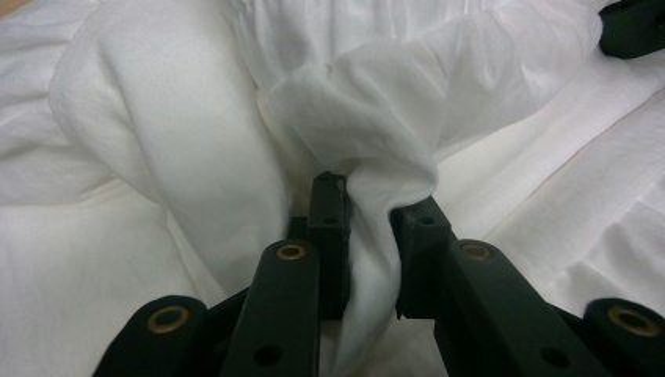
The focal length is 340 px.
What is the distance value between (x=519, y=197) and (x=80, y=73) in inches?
7.67

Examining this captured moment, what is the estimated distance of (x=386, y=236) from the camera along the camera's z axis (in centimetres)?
8.6

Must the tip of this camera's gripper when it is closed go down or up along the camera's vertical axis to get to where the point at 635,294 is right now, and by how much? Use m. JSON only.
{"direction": "down", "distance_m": 0.033}

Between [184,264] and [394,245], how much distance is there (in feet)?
0.39

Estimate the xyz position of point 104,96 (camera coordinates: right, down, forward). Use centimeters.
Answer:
(-8.5, -3.4, 12.6)

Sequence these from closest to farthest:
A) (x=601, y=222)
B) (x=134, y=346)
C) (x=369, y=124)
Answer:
(x=134, y=346)
(x=369, y=124)
(x=601, y=222)

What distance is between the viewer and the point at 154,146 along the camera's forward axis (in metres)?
0.11

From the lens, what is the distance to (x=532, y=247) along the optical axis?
0.483 ft

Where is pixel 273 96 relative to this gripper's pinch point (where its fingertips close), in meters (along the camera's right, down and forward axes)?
(-0.030, -0.039, 0.004)

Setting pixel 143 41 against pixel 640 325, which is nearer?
pixel 640 325

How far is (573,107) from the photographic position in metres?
0.18

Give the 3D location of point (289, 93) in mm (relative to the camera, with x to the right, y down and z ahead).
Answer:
(-14, -31, 111)

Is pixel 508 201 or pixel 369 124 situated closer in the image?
pixel 369 124

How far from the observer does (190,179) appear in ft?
0.38

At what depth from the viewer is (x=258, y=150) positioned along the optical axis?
0.382ft

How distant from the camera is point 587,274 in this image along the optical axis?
0.14 m

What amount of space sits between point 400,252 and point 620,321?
0.04m

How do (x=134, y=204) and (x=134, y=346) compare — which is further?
(x=134, y=204)

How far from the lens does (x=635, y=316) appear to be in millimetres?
63

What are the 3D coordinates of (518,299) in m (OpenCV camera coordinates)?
(0.035, 0.021, 0.064)

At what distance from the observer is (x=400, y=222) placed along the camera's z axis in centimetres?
8.7

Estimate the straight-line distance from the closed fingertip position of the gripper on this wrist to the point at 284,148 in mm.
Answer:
38

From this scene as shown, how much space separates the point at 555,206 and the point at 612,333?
117mm

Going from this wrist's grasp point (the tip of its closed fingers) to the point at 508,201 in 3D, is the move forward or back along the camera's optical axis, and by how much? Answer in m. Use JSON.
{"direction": "forward", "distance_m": 0.050}

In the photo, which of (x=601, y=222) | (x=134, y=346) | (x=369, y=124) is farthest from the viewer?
(x=601, y=222)

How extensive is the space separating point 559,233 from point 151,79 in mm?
177

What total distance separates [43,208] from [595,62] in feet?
1.03
